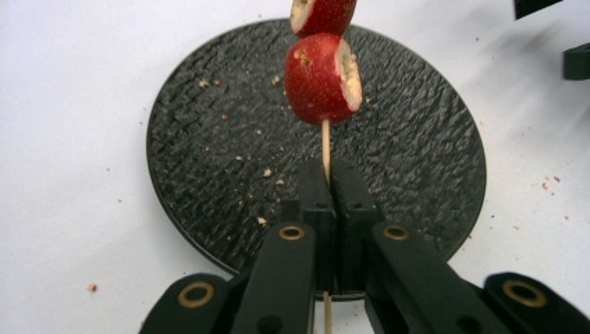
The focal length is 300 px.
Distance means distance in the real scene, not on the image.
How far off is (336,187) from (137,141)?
0.519 feet

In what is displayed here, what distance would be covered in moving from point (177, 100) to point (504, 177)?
22.8 cm

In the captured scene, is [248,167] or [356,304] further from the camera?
[248,167]

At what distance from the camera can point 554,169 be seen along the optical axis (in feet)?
0.71

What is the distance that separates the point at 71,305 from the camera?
0.15m

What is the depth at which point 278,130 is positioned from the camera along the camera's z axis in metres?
0.20

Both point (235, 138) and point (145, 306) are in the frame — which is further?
point (235, 138)

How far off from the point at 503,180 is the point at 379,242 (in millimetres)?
190

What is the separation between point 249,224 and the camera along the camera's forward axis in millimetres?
159

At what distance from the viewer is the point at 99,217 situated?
0.553 ft

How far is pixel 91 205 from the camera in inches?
6.76

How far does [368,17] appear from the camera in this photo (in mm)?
290

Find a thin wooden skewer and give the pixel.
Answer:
[324,149]

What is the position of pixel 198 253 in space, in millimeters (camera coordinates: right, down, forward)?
(-52, 48, 164)

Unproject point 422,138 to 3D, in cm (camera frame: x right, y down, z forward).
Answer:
(8.7, -1.9, 20.3)

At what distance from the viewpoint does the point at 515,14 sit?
0.27m

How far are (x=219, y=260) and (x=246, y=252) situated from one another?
14 mm

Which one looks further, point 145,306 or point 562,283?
point 562,283
